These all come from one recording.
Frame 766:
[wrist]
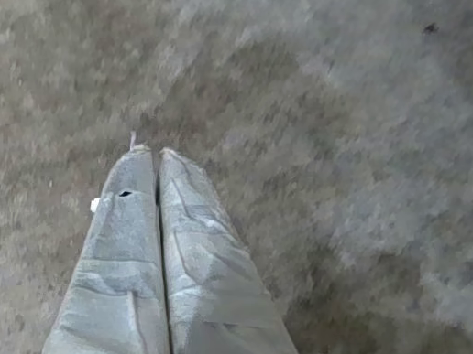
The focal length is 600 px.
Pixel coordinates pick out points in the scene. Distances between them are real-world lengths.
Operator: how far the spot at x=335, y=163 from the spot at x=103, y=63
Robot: 27.2 cm
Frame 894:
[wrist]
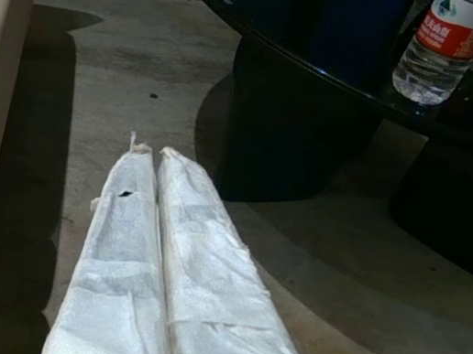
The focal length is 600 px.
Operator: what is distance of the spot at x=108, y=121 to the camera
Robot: 128.4 cm
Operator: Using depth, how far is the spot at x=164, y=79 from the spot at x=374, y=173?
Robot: 53.4 cm
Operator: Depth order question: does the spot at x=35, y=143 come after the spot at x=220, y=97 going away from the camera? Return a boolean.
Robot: False
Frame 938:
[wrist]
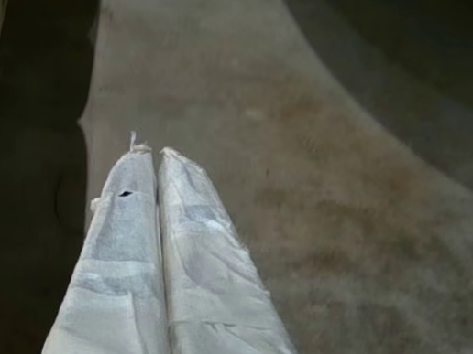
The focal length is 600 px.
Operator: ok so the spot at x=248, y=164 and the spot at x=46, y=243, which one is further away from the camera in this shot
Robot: The spot at x=248, y=164
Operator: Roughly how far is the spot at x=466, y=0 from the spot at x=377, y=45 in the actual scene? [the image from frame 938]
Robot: 22.0 cm
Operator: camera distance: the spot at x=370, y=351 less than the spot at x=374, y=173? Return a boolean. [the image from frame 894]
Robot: True
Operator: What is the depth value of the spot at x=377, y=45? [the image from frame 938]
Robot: 103.9 cm
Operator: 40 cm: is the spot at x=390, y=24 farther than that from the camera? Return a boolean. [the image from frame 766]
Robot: True
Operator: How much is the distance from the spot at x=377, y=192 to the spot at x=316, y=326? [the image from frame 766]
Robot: 15.9 cm
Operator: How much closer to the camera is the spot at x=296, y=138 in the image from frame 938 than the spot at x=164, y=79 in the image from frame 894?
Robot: 58.2 cm
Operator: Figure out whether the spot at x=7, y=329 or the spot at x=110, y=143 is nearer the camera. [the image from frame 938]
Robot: The spot at x=7, y=329
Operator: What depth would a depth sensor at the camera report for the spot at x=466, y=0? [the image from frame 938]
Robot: 115.1 cm
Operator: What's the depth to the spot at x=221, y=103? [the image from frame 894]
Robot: 146.6 cm
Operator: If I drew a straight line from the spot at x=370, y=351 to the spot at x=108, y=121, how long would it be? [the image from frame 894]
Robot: 68.8 cm
